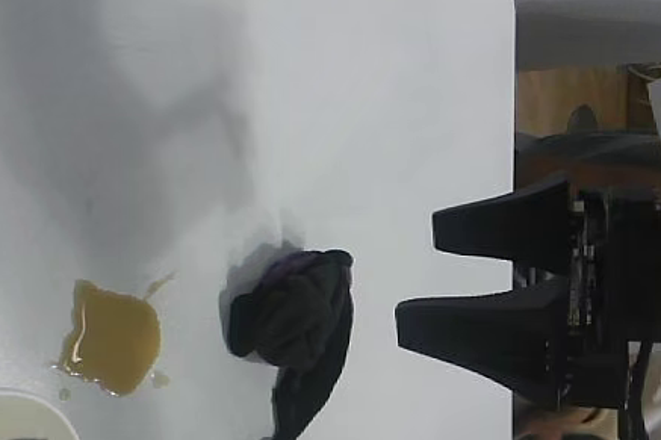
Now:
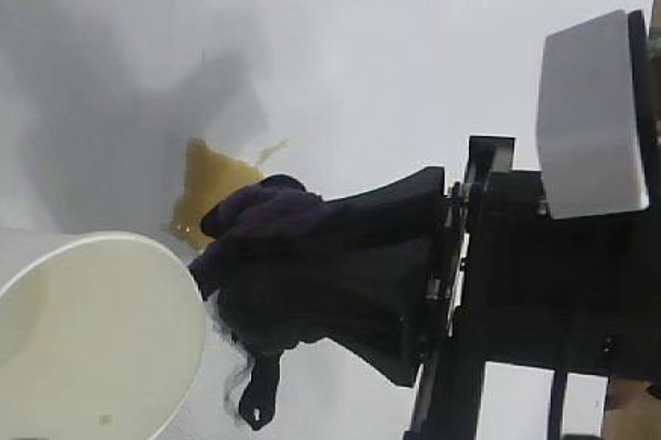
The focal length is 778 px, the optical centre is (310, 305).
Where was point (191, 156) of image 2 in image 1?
[78, 296]
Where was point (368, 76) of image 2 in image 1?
[249, 208]
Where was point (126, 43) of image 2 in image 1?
[11, 200]
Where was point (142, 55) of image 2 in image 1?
[28, 210]
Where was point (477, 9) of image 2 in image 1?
[348, 142]
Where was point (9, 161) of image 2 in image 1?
out of view
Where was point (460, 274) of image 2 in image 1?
moved
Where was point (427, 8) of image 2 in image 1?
[301, 145]
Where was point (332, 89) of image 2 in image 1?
[215, 224]
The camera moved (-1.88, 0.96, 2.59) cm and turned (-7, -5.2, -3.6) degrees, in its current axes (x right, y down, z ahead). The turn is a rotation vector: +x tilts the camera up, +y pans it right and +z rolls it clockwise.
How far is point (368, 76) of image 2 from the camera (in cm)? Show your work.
In image 1: (249, 208)
Lens distortion: small
Corrected for the turn = (249, 208) rotated by (7, 5.2, 3.6) degrees = (329, 108)
Parallax in x = 329 − 368 = -39 px
Pixels from centre = 329 − 310 = 19 px
Depth = (focal length × move right − pixels from centre × move ahead) / parallax = (778 × (-1.88) − 19 × 2.59) / (-39) = (-1462.64 − 49.21) / (-39) = -1511.85 / (-39) = 38.8 cm
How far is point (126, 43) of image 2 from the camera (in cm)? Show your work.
In image 1: (11, 200)
Lens distortion: small
Corrected for the turn = (11, 200) rotated by (7, 5.2, 3.6) degrees = (93, 89)
Parallax in y = 89 − 43 = 46 px
Pixels from centre = 89 − 305 = -216 px
Depth = (focal length × move down − pixels from centre × move ahead) / parallax = (778 × 0.96 − (-216) × 2.59) / 46 = (746.88 − (-559.44)) / 46 = 1306.32 / 46 = 28.4 cm
